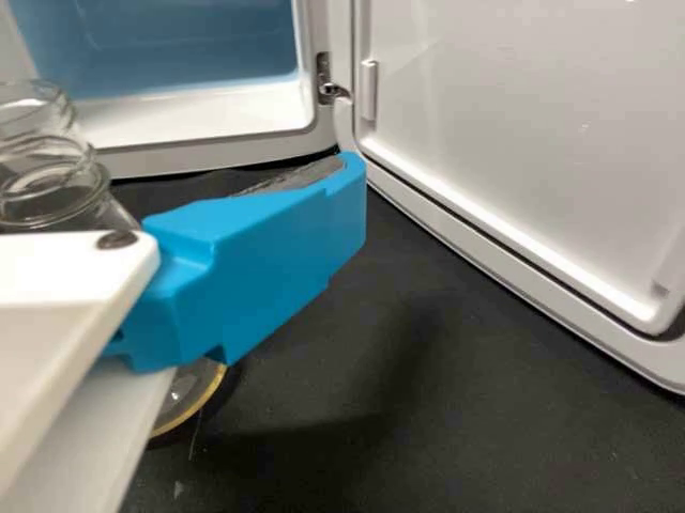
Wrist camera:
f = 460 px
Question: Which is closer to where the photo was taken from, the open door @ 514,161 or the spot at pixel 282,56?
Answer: the open door @ 514,161

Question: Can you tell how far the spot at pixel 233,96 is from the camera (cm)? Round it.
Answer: around 39cm

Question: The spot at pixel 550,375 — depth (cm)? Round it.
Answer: around 22cm

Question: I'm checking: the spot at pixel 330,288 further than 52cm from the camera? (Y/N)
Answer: N

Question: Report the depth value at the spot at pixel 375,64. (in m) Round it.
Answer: around 0.27m

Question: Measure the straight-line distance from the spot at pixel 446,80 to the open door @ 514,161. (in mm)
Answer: around 53mm

